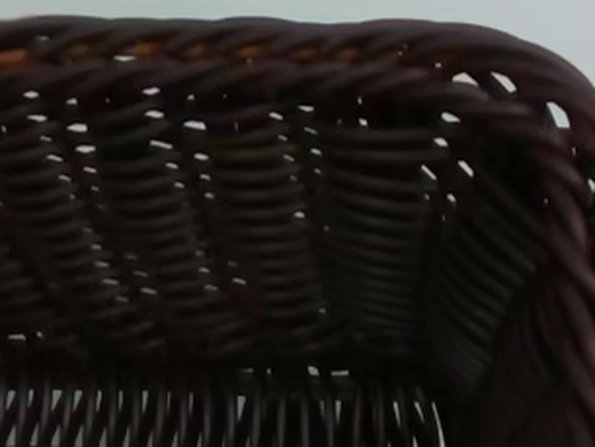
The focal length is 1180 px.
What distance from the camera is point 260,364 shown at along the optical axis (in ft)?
1.072

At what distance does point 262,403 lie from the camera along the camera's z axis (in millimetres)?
320

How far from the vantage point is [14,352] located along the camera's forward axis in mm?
328

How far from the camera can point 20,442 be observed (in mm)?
316

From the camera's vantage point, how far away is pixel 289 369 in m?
0.327

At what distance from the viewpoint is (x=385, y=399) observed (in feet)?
1.057

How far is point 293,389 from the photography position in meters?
0.324

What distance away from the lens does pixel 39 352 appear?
326 mm

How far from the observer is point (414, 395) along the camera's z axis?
1.053 feet
